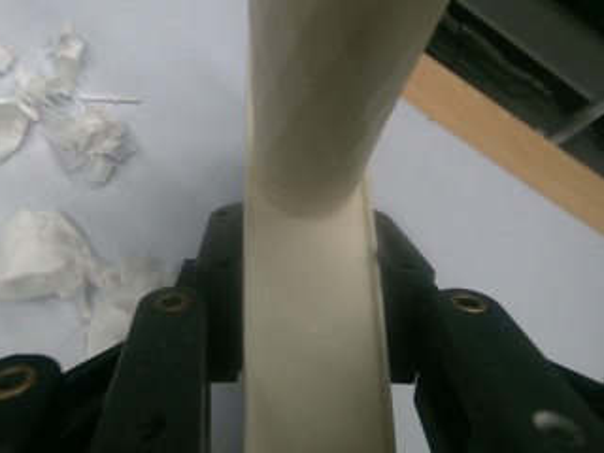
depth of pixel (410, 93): 306 mm
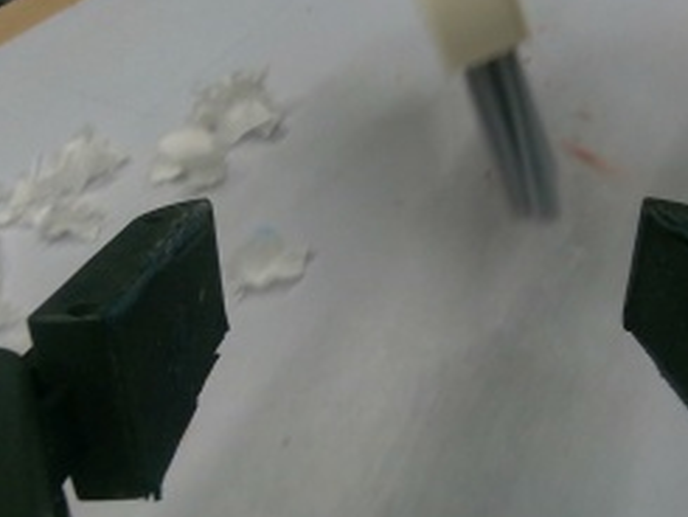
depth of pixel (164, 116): 346 mm
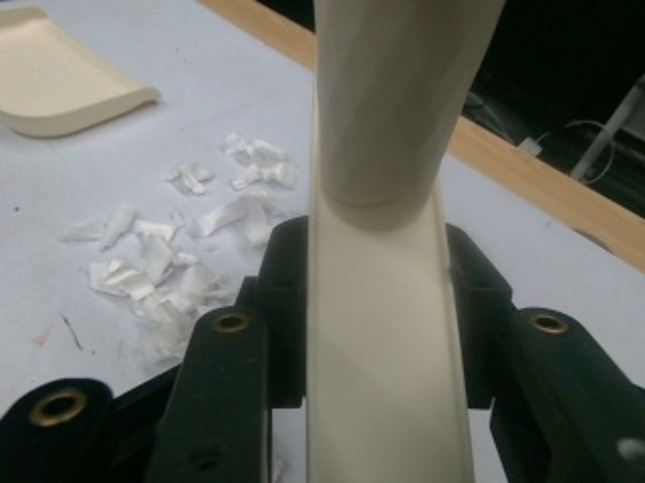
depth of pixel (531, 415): 63 mm
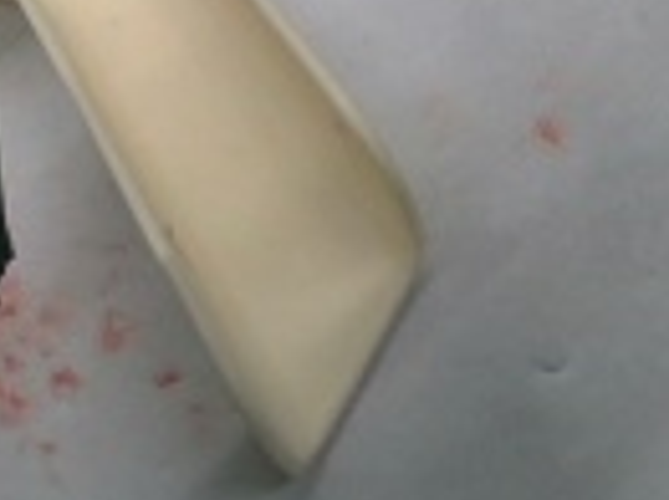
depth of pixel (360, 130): 141 mm
